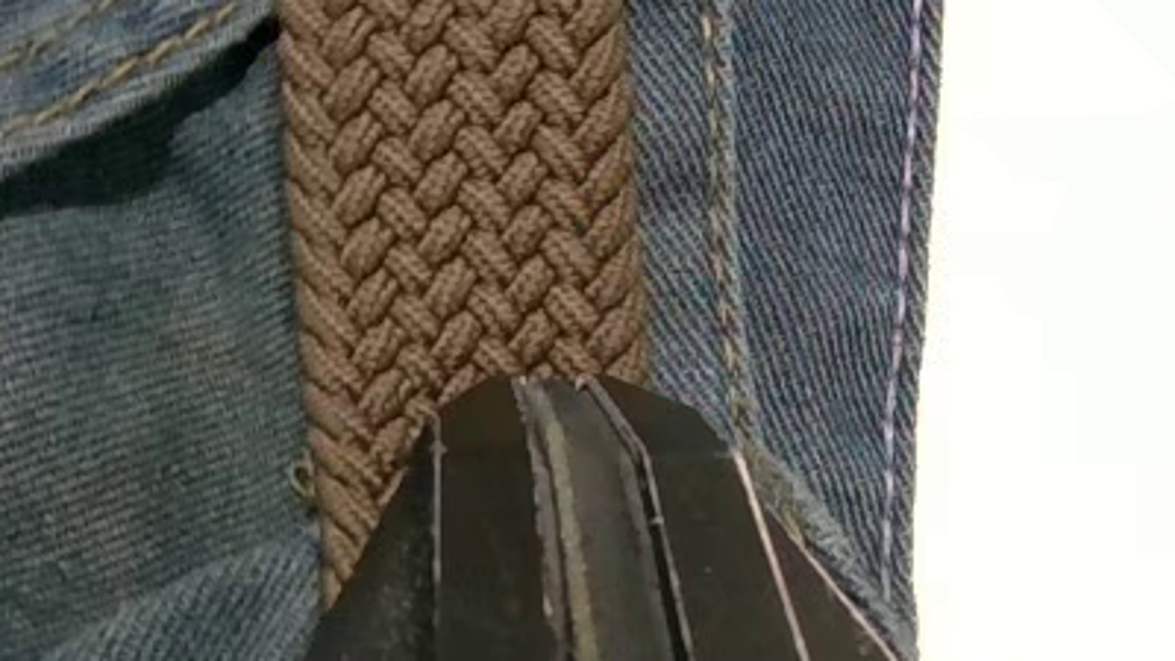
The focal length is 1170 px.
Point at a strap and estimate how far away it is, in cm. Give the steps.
Pixel: (453, 124)
Edge pixels: (292, 214), (635, 192)
Apparent span = √((635 − 292)² + (214 − 192)²) = 344 px
Real span ≈ 2.9 cm
Distance = focal length × real span ÷ apparent span = 1170 × 2.9 ÷ 344 = 9.9 cm
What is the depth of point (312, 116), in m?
0.099
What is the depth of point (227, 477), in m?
0.097
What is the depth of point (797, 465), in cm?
10.3
